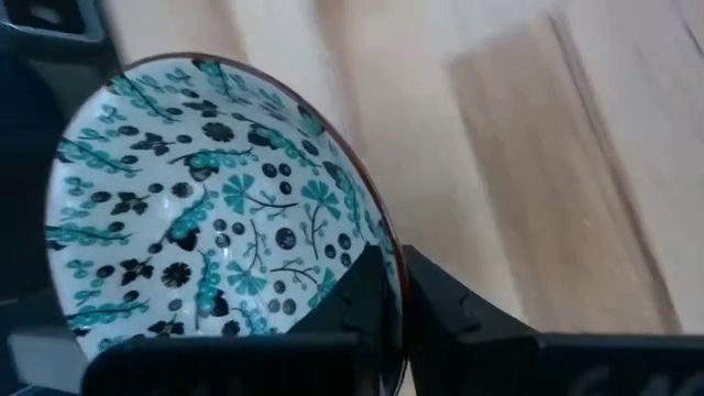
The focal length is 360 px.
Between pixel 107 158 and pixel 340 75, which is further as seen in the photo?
pixel 340 75

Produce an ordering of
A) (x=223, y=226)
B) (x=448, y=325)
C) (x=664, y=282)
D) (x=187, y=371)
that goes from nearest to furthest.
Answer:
(x=187, y=371)
(x=448, y=325)
(x=664, y=282)
(x=223, y=226)

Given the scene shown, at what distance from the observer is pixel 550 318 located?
0.13 meters

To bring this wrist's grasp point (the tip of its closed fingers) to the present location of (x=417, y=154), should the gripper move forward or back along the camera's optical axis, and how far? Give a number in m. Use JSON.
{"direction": "forward", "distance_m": 0.028}

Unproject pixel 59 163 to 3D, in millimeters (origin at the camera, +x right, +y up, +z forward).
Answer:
(-97, 11, 115)

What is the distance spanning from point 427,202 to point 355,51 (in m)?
0.07

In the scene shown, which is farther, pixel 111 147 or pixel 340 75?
pixel 340 75

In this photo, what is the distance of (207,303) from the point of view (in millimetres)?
139

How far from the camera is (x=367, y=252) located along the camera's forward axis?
98mm

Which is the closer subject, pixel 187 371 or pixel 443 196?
pixel 187 371

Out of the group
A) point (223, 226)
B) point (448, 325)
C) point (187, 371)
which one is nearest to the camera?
point (187, 371)

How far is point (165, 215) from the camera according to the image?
137 millimetres

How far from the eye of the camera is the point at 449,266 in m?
0.14

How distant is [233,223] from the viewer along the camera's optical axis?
0.14 m

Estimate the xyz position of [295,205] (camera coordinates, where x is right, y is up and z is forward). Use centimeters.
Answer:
(-2.3, -0.3, 12.8)

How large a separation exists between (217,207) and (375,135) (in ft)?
0.22

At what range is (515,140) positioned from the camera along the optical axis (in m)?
0.12

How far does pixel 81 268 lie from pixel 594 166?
177 mm

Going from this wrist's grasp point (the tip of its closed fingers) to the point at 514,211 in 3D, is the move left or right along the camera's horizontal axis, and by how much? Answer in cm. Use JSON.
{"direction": "right", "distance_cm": 4.4}

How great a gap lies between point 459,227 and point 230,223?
0.286 feet

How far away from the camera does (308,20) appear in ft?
0.49

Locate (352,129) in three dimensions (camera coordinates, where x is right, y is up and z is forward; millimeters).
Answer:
(-3, 28, 148)

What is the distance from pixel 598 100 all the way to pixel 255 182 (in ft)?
0.38

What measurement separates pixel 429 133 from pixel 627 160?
0.06m

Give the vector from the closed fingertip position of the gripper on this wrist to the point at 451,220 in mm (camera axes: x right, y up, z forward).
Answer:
(25, 10, 27)

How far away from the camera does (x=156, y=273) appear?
5.43 inches

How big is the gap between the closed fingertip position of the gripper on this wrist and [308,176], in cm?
3.9
